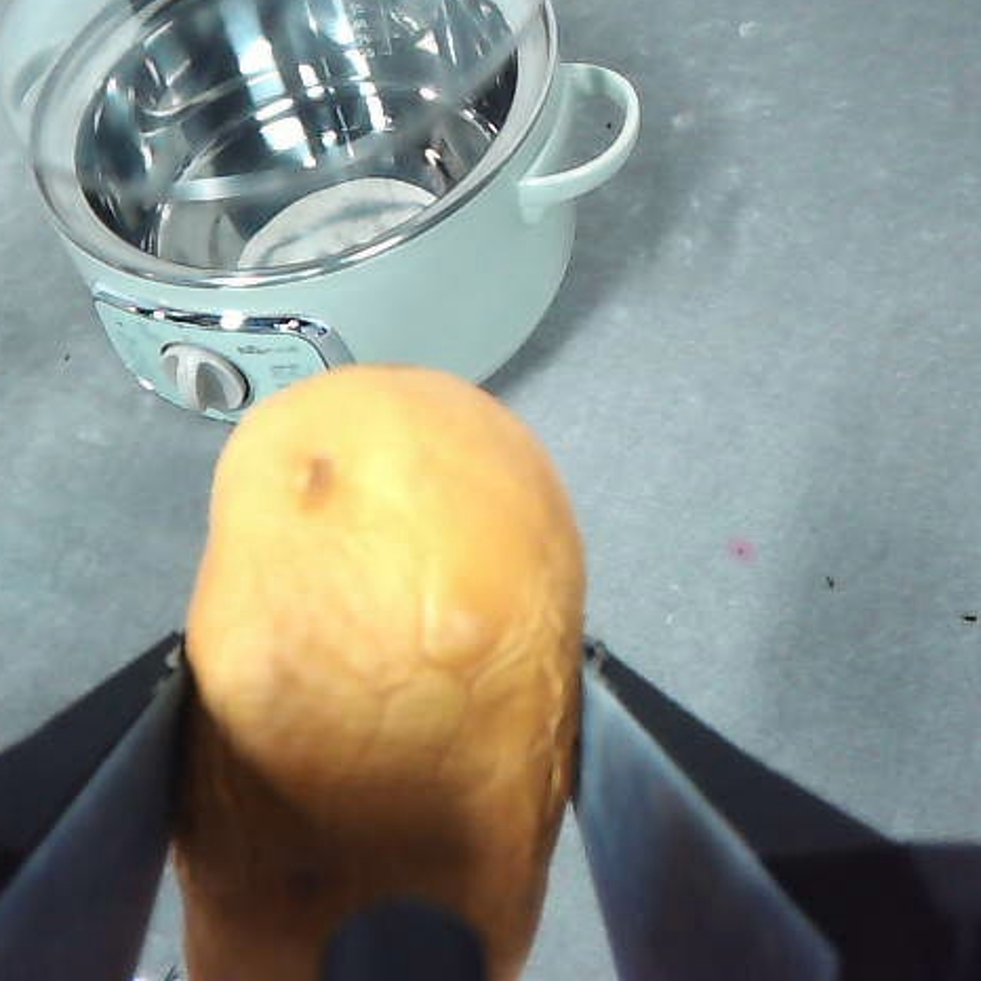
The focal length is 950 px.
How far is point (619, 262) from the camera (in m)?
0.50
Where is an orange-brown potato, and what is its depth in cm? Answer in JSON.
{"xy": [379, 643], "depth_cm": 9.8}
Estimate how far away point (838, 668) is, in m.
0.38
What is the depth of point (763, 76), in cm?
54.3
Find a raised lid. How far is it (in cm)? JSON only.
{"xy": [312, 55], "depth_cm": 48.1}
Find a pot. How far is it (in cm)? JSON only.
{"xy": [335, 268], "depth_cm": 35.7}
